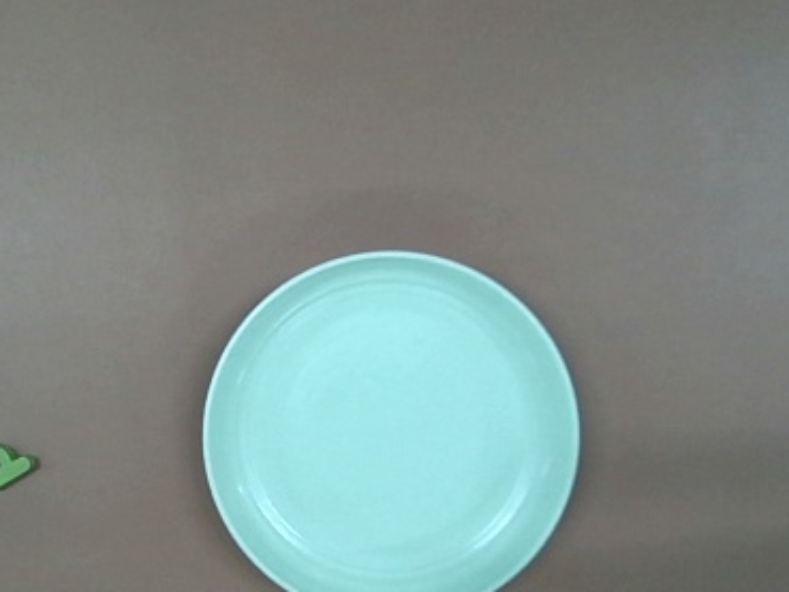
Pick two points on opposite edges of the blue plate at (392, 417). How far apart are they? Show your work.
Real span ≈ 19.8 cm
Edge pixels: (204, 435), (578, 435)
Span in pixels = 578 − 204 = 374 px
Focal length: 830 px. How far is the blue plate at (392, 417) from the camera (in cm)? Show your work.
Distance = focal length × real span ÷ span in pixels = 830 × 19.8 ÷ 374 = 43.9 cm
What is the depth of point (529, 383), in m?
0.441
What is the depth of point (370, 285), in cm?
43.8
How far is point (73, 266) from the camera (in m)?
0.461
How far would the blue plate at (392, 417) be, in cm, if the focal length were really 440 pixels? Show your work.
Distance = focal length × real span ÷ span in pixels = 440 × 19.8 ÷ 374 = 23.3 cm
